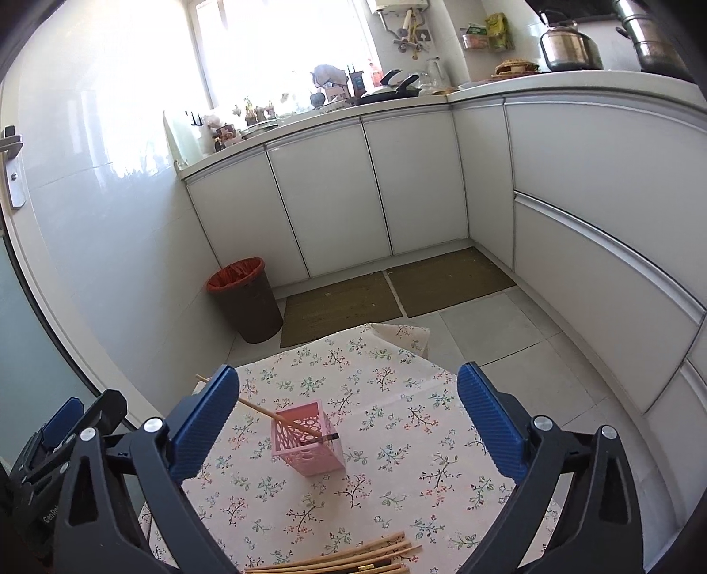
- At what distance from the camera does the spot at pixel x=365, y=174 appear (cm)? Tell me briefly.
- 105.4 cm.
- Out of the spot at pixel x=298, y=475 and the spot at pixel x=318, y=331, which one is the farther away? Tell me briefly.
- I think the spot at pixel x=318, y=331.
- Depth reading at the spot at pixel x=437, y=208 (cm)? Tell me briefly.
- Its depth is about 115.7 cm.
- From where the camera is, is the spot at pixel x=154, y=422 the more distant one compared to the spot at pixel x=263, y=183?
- no
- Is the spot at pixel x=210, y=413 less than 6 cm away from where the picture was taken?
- no
